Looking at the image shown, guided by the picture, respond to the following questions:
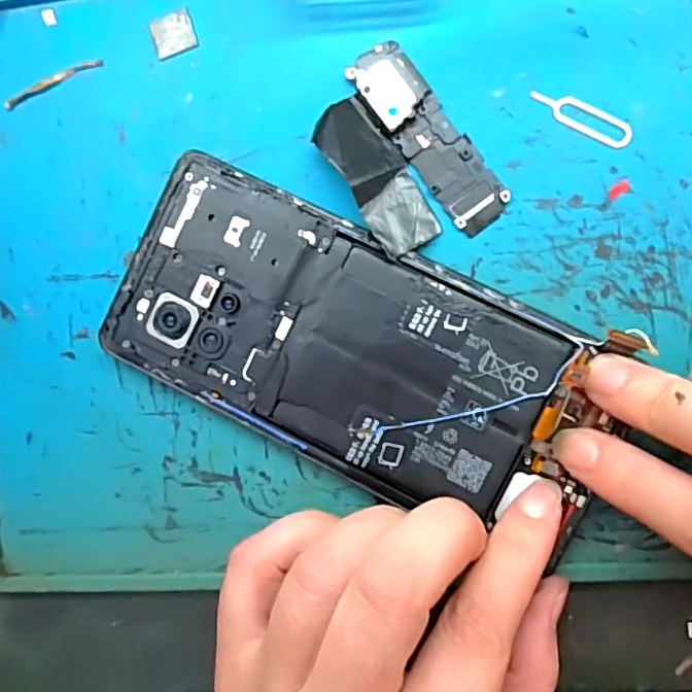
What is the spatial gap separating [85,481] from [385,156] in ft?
0.50

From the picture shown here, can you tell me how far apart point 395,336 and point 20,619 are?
0.560ft

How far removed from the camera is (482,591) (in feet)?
0.51

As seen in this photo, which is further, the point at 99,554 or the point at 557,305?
the point at 99,554

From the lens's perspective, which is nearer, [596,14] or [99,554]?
[596,14]

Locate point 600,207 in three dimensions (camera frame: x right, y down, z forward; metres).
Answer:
(0.080, -0.043, 0.180)

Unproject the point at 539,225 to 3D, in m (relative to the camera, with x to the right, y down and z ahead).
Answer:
(0.061, -0.038, 0.183)

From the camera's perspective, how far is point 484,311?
0.584 feet

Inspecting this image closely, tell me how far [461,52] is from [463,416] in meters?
0.12

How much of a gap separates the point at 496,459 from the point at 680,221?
9.2cm

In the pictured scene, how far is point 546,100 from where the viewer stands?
0.18 metres

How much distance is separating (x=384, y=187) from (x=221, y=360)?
7.7cm

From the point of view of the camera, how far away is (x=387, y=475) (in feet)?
0.60

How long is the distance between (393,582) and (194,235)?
12.3 centimetres

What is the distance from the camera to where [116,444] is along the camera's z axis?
20.3 cm

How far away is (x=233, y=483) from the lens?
198 millimetres

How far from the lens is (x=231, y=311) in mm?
190

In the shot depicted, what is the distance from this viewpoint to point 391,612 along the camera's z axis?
13.4 centimetres

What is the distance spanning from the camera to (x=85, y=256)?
0.20 m

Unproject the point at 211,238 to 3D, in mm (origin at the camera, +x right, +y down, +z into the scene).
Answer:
(-44, -35, 189)

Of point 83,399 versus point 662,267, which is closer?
point 662,267
